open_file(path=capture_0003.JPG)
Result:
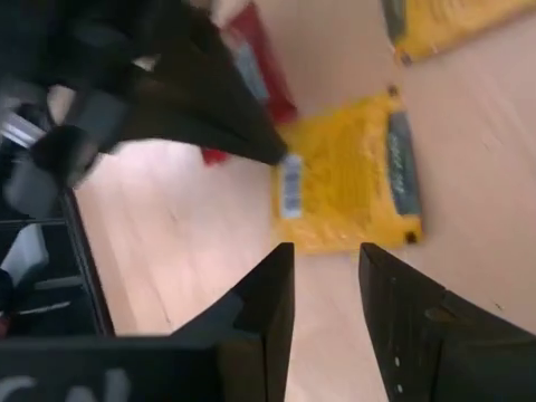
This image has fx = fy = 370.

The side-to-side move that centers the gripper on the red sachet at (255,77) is 3.1cm to the left.
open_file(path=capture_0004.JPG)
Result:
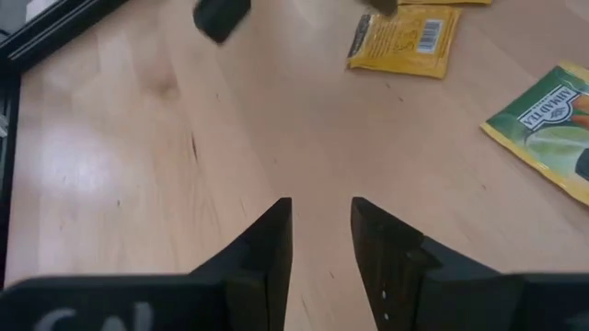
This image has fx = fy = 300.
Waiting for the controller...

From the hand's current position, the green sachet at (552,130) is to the right.
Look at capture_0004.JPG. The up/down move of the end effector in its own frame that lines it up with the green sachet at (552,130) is 1.5cm up.
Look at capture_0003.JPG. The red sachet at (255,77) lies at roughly 18.8cm from the camera.
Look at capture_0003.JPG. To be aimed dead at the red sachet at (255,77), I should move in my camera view up.
